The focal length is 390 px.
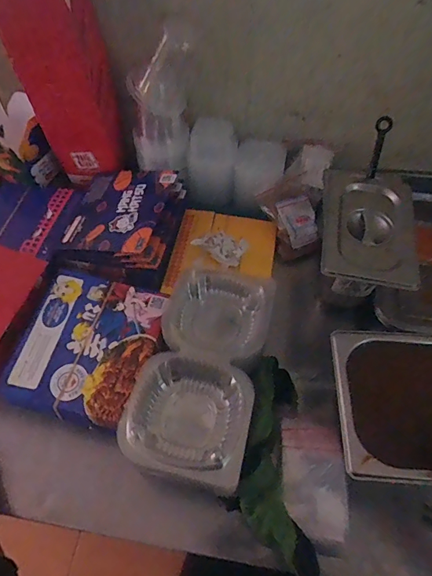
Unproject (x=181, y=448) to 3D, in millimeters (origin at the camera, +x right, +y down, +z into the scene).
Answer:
(-37, 173, 419)

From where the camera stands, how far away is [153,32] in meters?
0.55

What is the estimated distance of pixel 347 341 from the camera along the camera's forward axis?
454 mm

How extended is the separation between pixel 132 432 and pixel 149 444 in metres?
0.02

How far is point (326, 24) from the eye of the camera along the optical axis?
1.799 feet

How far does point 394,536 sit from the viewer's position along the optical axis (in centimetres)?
43.8

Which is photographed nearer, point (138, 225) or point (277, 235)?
point (138, 225)

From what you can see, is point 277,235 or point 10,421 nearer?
point 10,421

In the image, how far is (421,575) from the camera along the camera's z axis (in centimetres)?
42.1

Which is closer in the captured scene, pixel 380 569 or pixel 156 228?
pixel 380 569

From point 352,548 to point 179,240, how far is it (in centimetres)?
46.4

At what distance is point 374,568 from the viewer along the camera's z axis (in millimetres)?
418

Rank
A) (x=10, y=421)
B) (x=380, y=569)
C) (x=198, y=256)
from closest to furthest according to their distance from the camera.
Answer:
(x=380, y=569)
(x=10, y=421)
(x=198, y=256)

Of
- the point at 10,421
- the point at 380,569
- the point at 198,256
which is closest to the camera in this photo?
the point at 380,569

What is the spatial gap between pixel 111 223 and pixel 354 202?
0.35m

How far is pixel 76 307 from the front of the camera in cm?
50.3

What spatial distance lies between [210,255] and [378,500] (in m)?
0.39

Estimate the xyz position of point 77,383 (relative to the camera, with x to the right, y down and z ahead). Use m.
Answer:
(-0.161, 0.111, 0.451)

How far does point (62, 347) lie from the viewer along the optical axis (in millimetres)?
472

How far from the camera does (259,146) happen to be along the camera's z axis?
645 millimetres

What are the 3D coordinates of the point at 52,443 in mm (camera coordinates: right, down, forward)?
(-211, 201, 504)

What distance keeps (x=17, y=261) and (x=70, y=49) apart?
0.28 metres

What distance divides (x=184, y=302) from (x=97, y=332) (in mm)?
117
